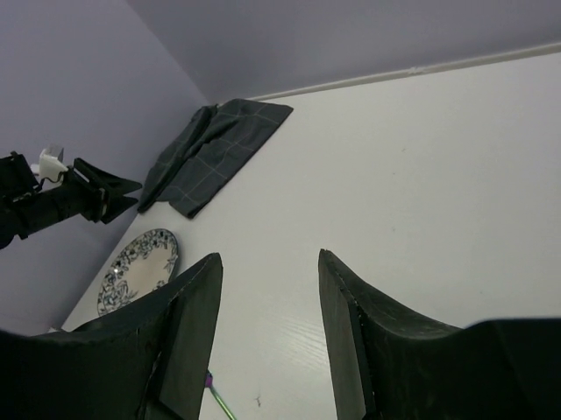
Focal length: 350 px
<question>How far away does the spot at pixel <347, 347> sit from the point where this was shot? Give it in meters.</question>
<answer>0.084 m.</answer>
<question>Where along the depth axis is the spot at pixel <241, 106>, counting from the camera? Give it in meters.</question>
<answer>0.898 m.</answer>
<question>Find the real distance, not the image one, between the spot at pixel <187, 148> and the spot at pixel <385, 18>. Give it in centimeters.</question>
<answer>55.8 cm.</answer>
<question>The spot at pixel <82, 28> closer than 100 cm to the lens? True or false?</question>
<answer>True.</answer>
